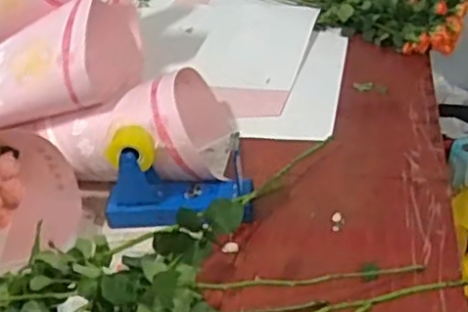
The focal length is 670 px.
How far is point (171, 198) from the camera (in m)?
0.877
